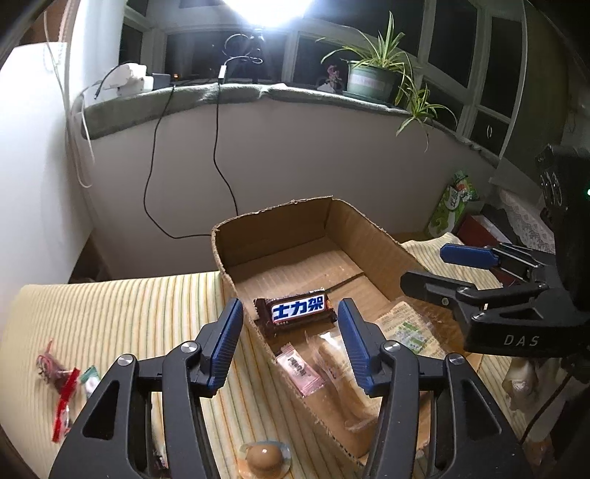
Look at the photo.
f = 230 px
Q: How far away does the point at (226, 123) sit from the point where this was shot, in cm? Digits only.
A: 40.7
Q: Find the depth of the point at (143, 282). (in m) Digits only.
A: 0.221
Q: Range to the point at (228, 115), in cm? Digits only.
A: 39.8
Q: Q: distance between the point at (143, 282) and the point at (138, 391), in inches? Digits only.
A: 8.0
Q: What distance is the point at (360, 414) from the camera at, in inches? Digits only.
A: 5.0
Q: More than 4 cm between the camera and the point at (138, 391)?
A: yes
